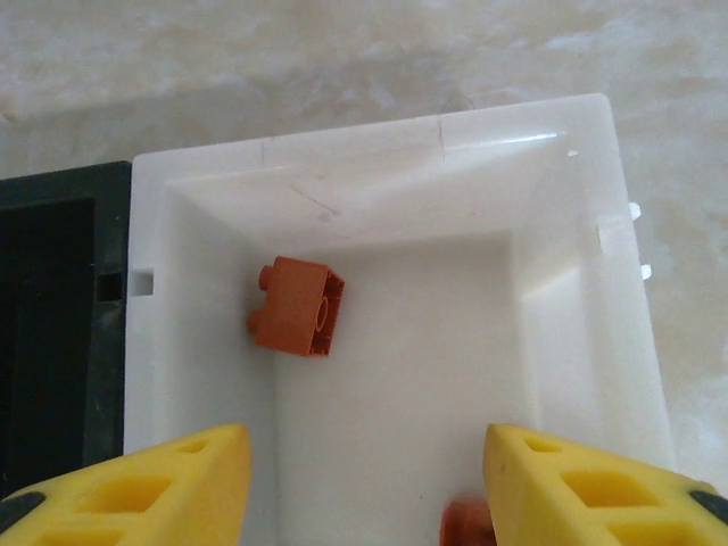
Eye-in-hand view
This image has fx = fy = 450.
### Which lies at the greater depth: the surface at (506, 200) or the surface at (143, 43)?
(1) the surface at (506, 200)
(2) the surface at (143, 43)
(2)

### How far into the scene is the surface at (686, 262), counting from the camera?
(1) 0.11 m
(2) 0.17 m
(2)

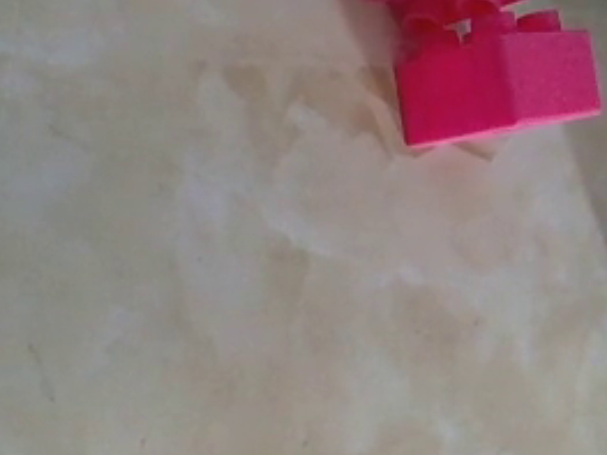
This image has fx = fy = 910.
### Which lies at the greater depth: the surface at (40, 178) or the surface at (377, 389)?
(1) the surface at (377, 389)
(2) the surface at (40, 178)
(1)

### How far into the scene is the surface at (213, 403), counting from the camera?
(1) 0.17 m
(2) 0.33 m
(1)

